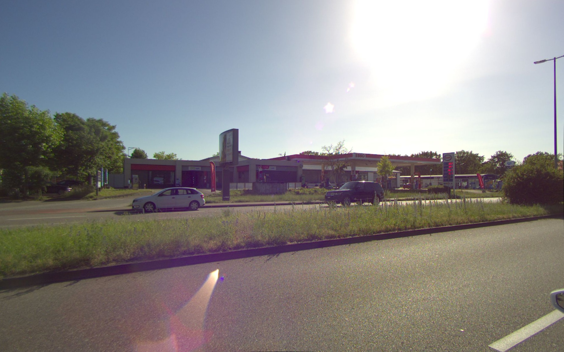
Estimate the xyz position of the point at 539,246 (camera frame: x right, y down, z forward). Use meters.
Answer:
(5.71, 1.47, 6.46)

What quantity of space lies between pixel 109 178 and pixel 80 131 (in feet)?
52.2

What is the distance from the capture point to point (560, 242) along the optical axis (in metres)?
6.90

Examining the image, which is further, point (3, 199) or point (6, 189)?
point (6, 189)

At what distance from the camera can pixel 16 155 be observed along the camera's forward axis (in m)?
23.2

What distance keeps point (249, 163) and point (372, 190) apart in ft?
115

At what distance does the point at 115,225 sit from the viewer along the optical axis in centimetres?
640

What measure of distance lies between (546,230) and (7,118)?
1293 inches

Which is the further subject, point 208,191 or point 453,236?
point 208,191

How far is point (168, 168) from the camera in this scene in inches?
1813

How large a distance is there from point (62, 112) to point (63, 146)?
61.6 ft

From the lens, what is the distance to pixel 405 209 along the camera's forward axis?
928 centimetres

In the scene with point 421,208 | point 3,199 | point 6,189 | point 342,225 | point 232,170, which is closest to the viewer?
point 342,225

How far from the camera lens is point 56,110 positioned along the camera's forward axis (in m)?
42.0

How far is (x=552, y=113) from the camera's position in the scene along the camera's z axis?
20.8 metres

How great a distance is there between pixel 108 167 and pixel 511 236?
50.3 metres

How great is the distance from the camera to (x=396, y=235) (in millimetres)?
7460

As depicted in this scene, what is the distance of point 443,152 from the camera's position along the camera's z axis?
46113 millimetres

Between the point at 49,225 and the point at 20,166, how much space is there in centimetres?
2354

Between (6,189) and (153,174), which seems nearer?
(6,189)

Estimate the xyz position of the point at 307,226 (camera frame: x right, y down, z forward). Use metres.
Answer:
(0.55, 1.10, 6.80)

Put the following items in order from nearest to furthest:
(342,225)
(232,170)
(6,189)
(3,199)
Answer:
(342,225), (3,199), (6,189), (232,170)

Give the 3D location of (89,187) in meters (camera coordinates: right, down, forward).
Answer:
(-18.42, 0.83, 27.38)
